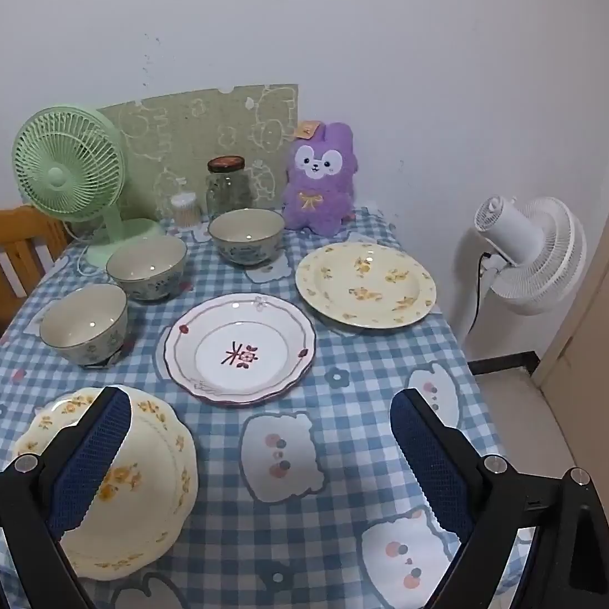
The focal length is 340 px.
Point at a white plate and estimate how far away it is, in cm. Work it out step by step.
Location: (238, 349)
Endpoints: (164, 349), (314, 349)
Size in the image = 314 − 164 = 150 px
Actual size ≈ 17.3 cm
Depth = focal length × actual size / size in the image = 340 × 17.3 / 150 = 39.2 cm
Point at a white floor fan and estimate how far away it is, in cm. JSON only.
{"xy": [529, 255], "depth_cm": 56.2}
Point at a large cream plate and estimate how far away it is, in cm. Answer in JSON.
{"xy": [150, 476], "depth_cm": 28.7}
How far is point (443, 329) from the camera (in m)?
0.422
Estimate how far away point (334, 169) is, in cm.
58.3
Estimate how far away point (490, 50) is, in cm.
47.0
